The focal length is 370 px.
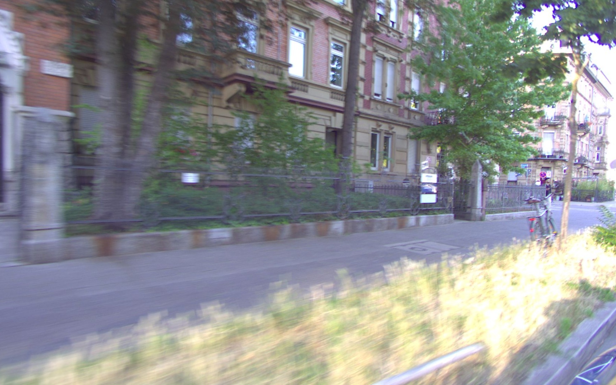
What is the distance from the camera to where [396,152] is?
19308 mm

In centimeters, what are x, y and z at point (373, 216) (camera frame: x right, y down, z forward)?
(162, 57, 917)

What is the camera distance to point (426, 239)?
811 centimetres

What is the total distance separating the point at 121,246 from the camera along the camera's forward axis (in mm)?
5283

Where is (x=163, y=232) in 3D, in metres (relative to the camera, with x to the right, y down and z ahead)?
(-2.27, 0.60, 5.68)

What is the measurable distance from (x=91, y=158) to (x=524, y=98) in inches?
669

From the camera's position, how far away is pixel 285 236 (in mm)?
7316

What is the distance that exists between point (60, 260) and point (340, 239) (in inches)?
189

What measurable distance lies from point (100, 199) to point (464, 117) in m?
14.8

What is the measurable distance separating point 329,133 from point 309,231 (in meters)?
10.3

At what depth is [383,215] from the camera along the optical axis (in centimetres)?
955

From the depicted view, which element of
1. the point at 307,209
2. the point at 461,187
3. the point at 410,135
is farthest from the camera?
the point at 410,135

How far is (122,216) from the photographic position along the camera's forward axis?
5630 mm

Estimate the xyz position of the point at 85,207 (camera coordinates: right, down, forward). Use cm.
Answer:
(-364, 24, 584)

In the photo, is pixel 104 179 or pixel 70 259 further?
pixel 104 179

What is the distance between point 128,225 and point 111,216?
0.34m

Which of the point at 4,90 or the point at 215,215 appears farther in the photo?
the point at 4,90

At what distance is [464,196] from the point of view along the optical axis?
14.1 m

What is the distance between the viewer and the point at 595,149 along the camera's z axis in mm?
53199

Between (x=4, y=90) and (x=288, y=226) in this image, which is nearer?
(x=288, y=226)

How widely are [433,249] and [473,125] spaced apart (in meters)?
10.4

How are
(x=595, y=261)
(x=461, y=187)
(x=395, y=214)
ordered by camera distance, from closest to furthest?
(x=595, y=261), (x=395, y=214), (x=461, y=187)

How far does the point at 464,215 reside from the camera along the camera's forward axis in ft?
44.6
